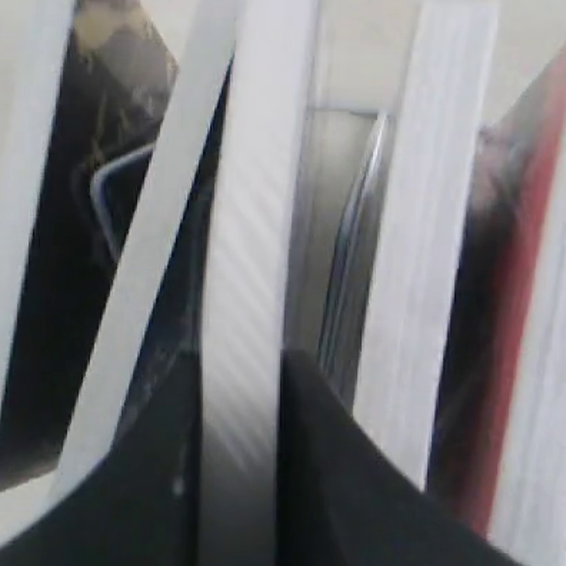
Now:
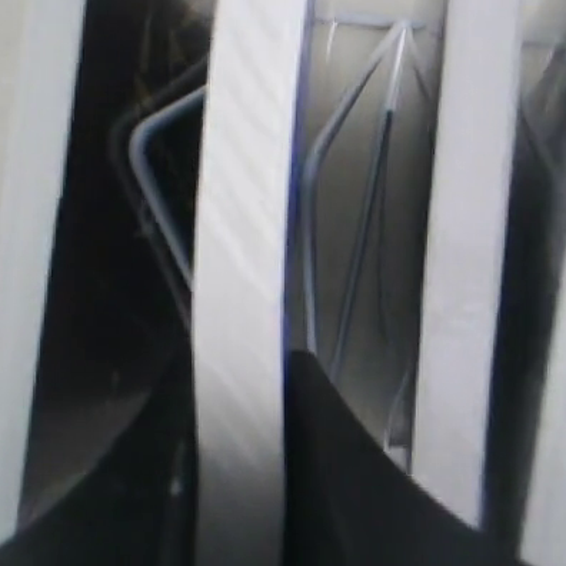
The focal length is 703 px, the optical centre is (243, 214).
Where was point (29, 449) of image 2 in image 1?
[3, 410]
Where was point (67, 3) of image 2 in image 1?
[46, 88]
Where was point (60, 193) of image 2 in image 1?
[35, 222]
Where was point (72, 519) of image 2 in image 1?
on the gripper
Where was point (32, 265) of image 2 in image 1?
[11, 274]
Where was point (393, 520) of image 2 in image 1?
on the gripper
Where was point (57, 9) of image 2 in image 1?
[38, 92]
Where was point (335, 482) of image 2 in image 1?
on the gripper
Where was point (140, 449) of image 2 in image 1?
on the gripper
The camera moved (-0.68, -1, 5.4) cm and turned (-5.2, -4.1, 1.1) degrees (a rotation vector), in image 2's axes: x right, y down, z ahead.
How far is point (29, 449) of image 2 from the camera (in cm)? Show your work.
In image 1: (3, 410)
Lens distortion: small
With the camera's turn undone = (3, 410) rotated by (5.2, 4.1, -1.1) degrees = (65, 343)
Parallax in y = 343 - 449 = -106 px
Pixels from centre = 343 - 214 = 129 px
Depth = (focal length × move down - pixels from centre × move ahead) / parallax = (703 × (-1) - 129 × 5.4) / (-106) = (-703 - 696.6) / (-106) = -1399.6 / (-106) = 13.2 cm
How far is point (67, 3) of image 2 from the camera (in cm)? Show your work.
In image 1: (46, 88)
Lens distortion: small
With the camera's turn undone = (46, 88) rotated by (5.2, 4.1, -1.1) degrees = (93, 27)
Parallax in x = 93 - 67 = 26 px
Pixels from centre = 93 - 243 = -150 px
Depth = (focal length × move right - pixels from centre × move ahead) / parallax = (703 × (-0.68) - (-150) × 5.4) / 26 = (-478.04 - (-810)) / 26 = 331.96 / 26 = 12.8 cm
